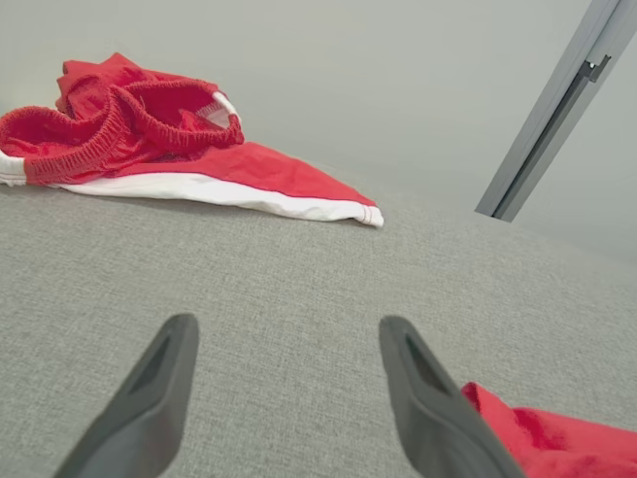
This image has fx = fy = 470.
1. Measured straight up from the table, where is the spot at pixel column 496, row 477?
12.8 centimetres
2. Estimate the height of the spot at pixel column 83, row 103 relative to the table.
2.3 centimetres
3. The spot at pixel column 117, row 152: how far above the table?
1.9 centimetres
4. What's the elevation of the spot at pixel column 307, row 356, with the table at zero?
0.0 centimetres
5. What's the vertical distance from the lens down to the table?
18.5 centimetres
